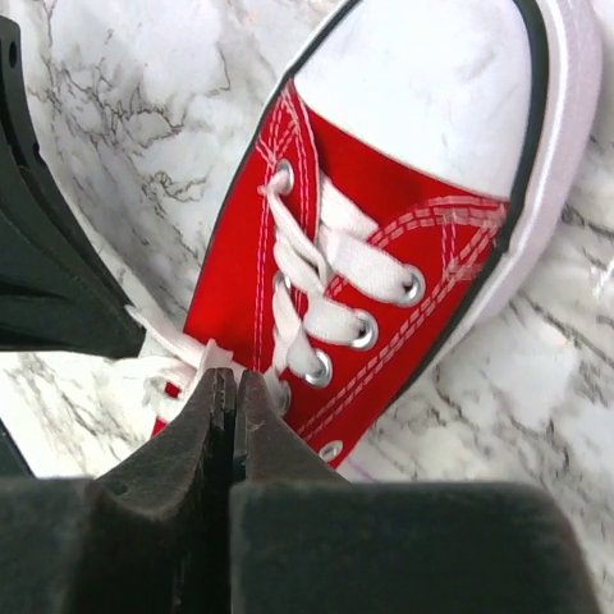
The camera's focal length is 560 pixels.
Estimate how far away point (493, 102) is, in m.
0.12
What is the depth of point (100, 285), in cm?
19.7
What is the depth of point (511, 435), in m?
0.17
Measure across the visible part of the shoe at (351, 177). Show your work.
Real span ~ 8.5 cm
Opposite edges: (261, 119), (518, 286)
Apparent span = sqrt((518 - 261)**2 + (286 - 119)**2) = 306 px
